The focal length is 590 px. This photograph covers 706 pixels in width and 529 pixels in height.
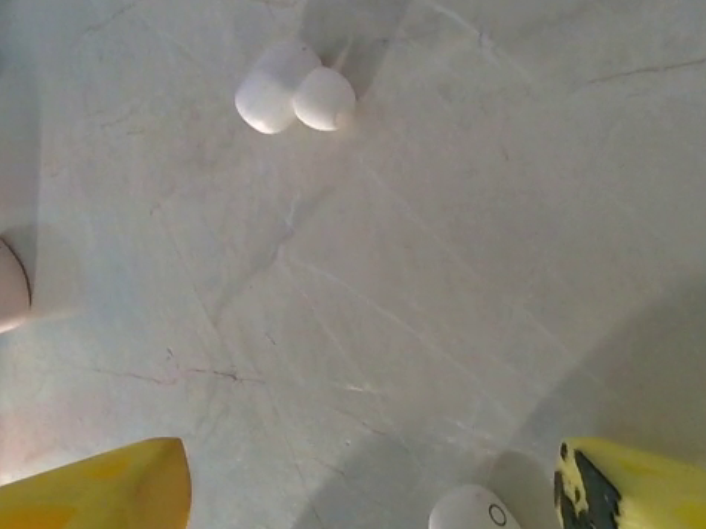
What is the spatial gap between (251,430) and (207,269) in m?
0.048

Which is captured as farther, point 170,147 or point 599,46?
point 170,147

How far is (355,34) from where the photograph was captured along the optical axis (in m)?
0.116

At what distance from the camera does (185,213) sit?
6.75 inches

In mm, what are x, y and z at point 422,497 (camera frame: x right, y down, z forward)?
(15, 50, 127)

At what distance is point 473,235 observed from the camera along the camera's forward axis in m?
0.106

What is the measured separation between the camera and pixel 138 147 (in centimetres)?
18.3

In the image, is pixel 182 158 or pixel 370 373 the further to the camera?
pixel 182 158

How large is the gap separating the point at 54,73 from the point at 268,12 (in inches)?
4.96

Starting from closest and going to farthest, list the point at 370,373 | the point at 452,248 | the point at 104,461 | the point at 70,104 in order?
1. the point at 104,461
2. the point at 452,248
3. the point at 370,373
4. the point at 70,104

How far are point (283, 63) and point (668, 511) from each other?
9.7 cm

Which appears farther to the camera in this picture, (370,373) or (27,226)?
(27,226)

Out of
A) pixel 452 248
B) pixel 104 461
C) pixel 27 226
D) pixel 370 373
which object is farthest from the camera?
pixel 27 226

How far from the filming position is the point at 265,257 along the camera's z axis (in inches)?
5.89

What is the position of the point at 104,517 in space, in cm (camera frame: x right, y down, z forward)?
(-2.9, 2.9, 6.8)

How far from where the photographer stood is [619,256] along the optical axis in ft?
0.293

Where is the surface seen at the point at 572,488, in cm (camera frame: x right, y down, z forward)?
(3.2, 3.3, 8.6)

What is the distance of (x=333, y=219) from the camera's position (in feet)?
0.428

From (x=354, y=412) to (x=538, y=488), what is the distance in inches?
1.80

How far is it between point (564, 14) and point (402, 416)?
0.276 feet

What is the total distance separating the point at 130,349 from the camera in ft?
0.698

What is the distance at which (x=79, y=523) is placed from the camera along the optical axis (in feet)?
0.218
